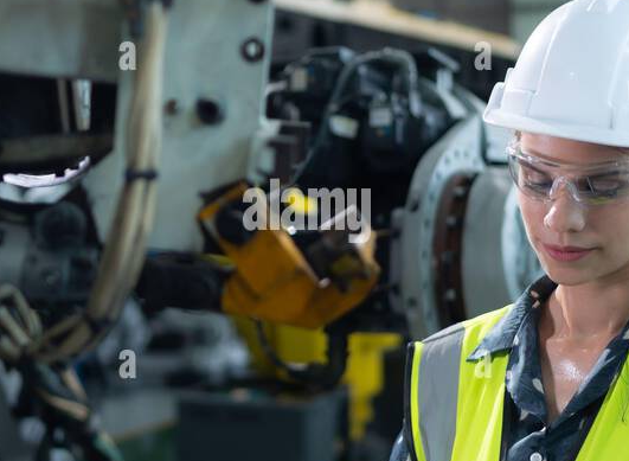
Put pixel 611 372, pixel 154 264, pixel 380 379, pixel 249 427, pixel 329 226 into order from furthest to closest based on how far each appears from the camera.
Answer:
pixel 380 379 → pixel 249 427 → pixel 329 226 → pixel 154 264 → pixel 611 372

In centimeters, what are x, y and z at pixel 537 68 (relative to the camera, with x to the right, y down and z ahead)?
(27, -20, 150)

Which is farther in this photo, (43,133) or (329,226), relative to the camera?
(329,226)

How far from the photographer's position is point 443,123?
126 inches

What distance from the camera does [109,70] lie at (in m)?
1.53

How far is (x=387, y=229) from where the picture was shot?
10.3ft

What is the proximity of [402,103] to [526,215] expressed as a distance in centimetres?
177

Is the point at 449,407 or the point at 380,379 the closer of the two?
the point at 449,407

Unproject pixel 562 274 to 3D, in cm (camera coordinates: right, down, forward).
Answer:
(28, 5, 140)

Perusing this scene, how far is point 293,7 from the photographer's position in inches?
285

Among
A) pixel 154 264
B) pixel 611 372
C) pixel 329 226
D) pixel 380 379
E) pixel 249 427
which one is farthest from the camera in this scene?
pixel 380 379

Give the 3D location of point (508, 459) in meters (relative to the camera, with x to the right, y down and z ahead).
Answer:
(0.22, 0.26, 1.41)

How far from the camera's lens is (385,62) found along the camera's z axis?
10.6 feet

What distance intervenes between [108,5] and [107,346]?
319 inches

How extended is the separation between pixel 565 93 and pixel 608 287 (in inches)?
9.2

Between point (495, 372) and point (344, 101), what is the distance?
179cm

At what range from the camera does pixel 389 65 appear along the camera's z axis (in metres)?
3.24

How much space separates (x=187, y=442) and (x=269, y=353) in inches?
97.4

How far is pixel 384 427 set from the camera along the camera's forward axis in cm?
634

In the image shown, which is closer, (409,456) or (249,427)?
(409,456)

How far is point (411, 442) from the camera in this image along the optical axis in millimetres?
1552

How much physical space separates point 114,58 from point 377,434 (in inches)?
198

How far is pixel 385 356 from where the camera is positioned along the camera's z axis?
6.54 meters
